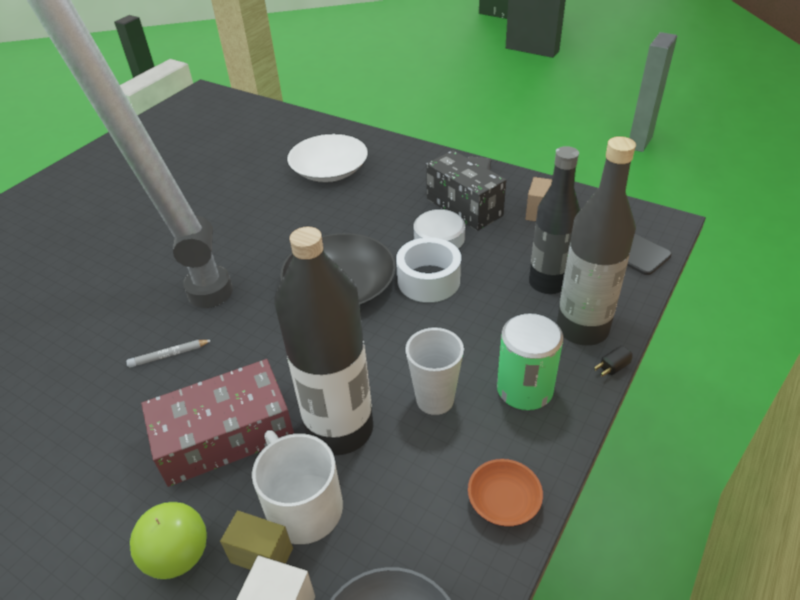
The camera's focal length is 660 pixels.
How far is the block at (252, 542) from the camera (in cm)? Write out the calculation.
Actual size ≈ 7.6 cm
Endpoints: (224, 533), (289, 555)
Size in the image = √((289 − 224)² + (555 − 533)²) = 69 px
Depth = focal length × actual size ÷ size in the image = 660 × 7.6 ÷ 69 = 72.7 cm
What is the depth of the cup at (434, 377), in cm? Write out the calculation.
Actual size ≈ 11.3 cm
Endpoints: (434, 328), (434, 414)
Size in the image = 414 − 328 = 86 px
Depth = focal length × actual size ÷ size in the image = 660 × 11.3 ÷ 86 = 86.7 cm
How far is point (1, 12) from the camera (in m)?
3.681
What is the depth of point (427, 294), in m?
1.003
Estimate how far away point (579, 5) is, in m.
3.806
